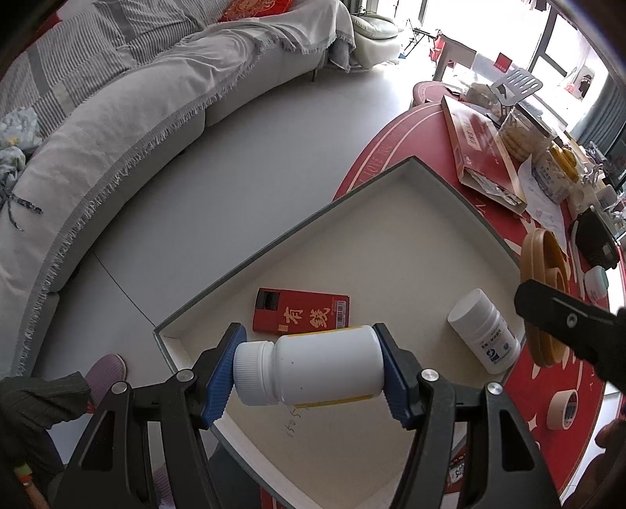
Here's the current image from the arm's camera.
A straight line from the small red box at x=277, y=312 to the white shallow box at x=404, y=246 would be 5.1 inches long.
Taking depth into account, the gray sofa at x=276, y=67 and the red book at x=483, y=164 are 37.3 inches apart.
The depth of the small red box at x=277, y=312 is 6.7 inches.
